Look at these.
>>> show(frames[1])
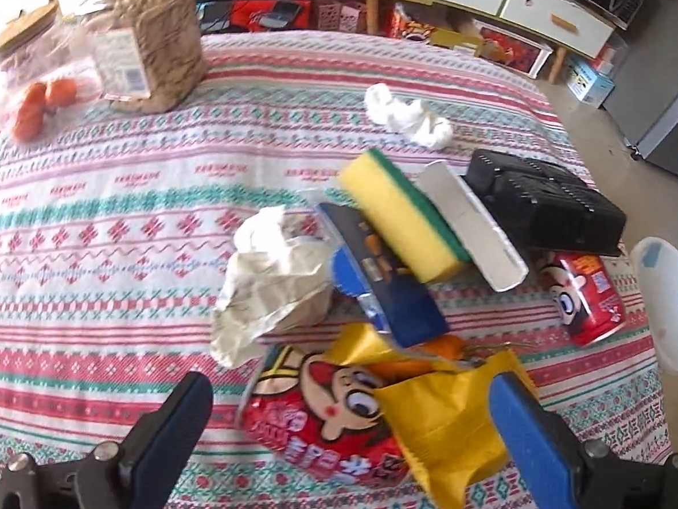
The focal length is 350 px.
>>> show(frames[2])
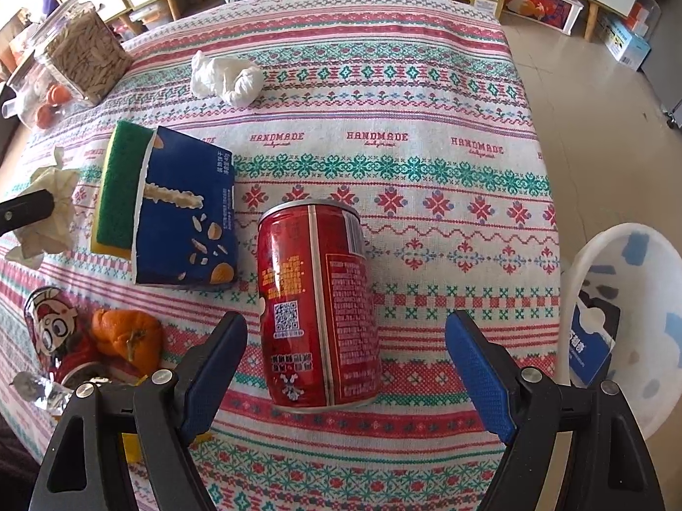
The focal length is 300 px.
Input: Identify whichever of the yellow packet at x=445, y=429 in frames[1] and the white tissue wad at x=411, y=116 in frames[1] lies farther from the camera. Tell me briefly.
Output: The white tissue wad, I'd say.
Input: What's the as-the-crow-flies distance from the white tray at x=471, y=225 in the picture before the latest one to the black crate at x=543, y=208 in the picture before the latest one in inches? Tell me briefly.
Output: Roughly 2 inches in a straight line.
